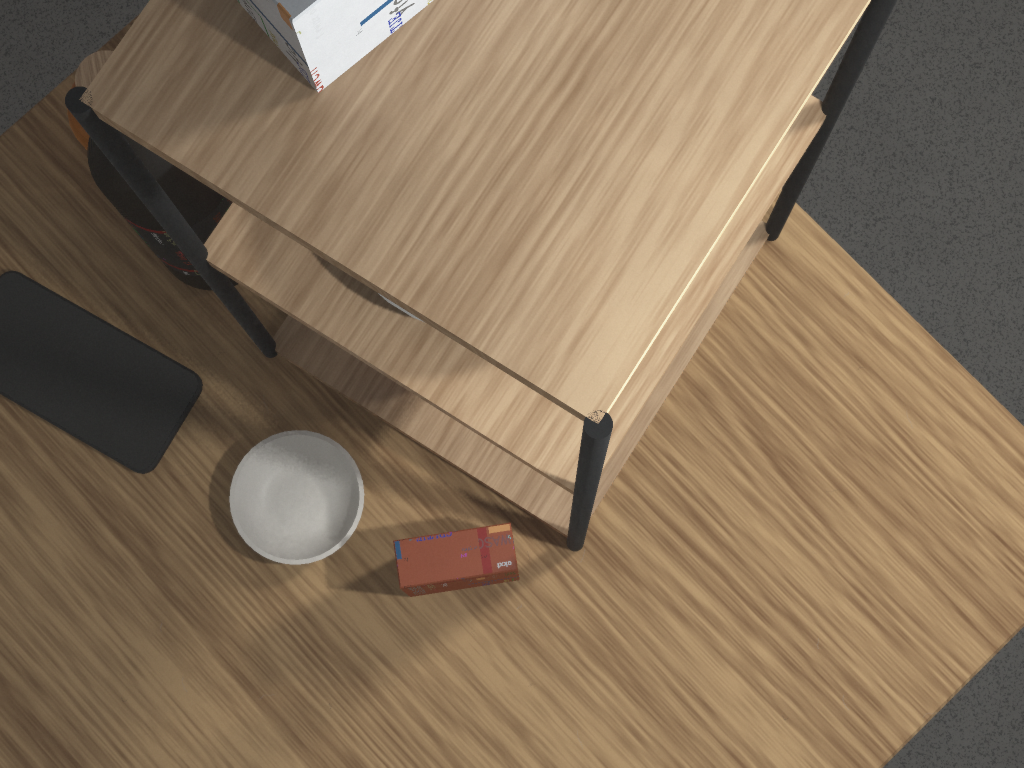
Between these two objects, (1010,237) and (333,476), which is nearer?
(333,476)

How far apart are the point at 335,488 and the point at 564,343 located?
0.507 m

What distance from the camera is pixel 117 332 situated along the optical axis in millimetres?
1165

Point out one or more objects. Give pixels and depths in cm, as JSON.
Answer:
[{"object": "box", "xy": [456, 560], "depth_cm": 105.5}, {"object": "bowl", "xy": [296, 497], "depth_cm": 114.8}]

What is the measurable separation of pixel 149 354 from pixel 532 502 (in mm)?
270

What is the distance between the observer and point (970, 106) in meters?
2.011

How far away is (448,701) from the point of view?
1.127 meters

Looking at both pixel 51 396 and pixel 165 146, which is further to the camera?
pixel 51 396

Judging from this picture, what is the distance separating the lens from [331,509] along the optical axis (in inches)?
45.12

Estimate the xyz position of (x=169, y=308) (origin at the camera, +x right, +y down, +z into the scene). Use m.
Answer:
(-0.228, -0.050, 1.176)

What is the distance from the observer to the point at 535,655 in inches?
44.53

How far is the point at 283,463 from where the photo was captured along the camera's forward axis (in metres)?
1.150

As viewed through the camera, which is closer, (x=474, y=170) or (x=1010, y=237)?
(x=474, y=170)

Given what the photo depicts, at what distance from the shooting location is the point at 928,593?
1.134m

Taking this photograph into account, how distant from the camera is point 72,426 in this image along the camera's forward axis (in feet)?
3.788

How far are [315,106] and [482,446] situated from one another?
48.4cm

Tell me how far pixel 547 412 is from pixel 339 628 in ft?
0.991

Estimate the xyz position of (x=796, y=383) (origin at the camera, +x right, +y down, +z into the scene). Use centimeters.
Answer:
(18.6, 0.0, 116.0)
